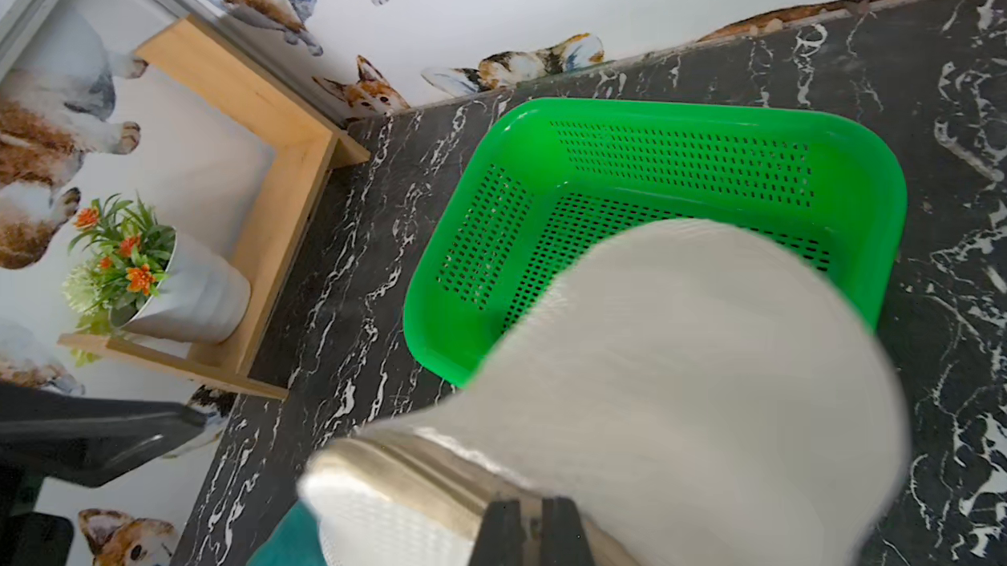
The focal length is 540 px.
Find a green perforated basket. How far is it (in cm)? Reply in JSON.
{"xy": [578, 171], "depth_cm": 58.8}
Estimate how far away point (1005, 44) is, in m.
0.426
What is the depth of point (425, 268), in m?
0.537
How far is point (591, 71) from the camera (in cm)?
67.8
